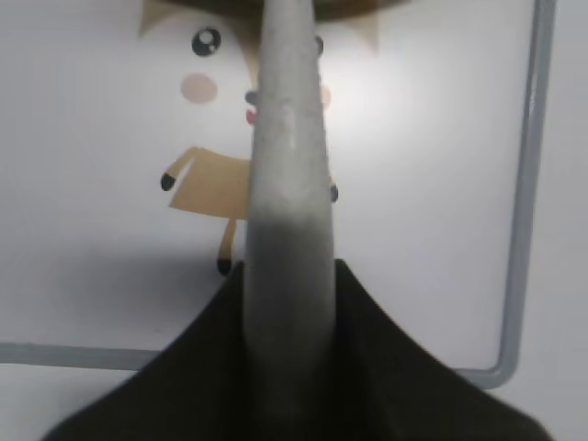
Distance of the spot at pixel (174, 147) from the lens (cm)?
17.6 centimeters.
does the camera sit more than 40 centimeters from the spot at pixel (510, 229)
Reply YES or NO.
NO.
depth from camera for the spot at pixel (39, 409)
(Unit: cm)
18.9 centimeters.
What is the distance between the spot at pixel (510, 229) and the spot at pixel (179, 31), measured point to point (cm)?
14.9 centimeters.
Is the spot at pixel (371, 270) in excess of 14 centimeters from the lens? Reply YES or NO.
YES.
